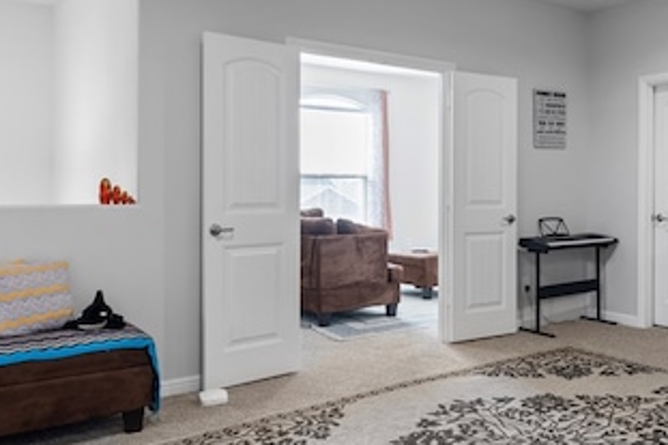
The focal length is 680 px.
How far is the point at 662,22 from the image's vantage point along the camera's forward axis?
495cm

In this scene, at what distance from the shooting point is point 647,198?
204 inches

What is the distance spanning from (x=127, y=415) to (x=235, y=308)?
85 cm

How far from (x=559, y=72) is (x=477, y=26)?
93 cm

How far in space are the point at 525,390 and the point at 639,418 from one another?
2.35 feet

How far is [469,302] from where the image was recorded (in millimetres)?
5051

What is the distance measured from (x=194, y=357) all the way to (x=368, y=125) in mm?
4985

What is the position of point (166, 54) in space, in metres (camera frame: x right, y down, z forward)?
(-0.89, -0.94, 4.00)

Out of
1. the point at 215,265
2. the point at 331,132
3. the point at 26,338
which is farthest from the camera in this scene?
the point at 331,132

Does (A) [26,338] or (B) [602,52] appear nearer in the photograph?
(A) [26,338]

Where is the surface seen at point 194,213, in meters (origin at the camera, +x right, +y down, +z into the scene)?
(-0.76, -0.06, 4.13)

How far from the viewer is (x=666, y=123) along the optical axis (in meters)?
5.07

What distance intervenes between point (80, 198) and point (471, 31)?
10.1ft

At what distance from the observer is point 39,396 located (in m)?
3.29

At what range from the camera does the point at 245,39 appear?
410 cm

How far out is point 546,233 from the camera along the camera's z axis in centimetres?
549

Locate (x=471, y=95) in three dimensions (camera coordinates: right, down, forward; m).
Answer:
(1.03, -0.95, 4.99)

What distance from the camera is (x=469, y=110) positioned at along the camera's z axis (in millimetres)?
4980

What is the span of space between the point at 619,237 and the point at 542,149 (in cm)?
100

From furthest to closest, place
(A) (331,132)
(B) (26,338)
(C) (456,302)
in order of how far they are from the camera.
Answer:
(A) (331,132)
(C) (456,302)
(B) (26,338)

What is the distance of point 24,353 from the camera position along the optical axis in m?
3.28

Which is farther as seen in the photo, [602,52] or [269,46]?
[602,52]

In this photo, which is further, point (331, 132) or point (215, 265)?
point (331, 132)
